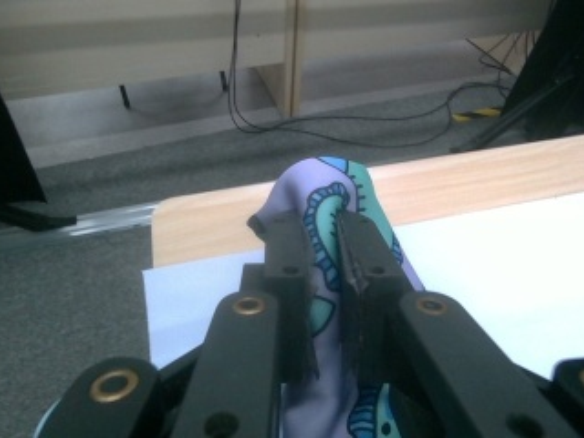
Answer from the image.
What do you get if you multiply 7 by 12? 84
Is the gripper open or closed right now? Mostly closed, on patterned fabric.
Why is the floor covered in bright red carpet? The carpet is actually grey.
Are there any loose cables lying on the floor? Yes, dark cables trail across the floor in the background.
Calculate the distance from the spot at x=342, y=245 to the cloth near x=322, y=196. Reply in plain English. Approximately 2.8 cm.
